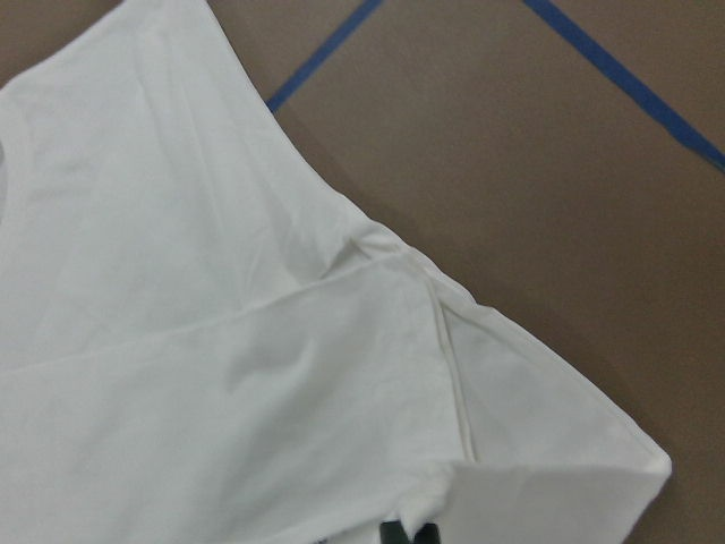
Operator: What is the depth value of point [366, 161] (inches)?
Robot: 12.7 in
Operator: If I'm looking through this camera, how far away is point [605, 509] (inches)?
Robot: 9.8 in
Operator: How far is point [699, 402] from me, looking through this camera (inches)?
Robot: 10.1 in
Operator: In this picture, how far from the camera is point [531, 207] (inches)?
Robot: 11.4 in
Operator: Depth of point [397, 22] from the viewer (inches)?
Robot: 12.9 in
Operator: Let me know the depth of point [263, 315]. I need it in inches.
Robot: 12.9 in
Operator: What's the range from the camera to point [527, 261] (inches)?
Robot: 11.3 in
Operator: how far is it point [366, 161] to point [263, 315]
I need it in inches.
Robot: 4.5 in
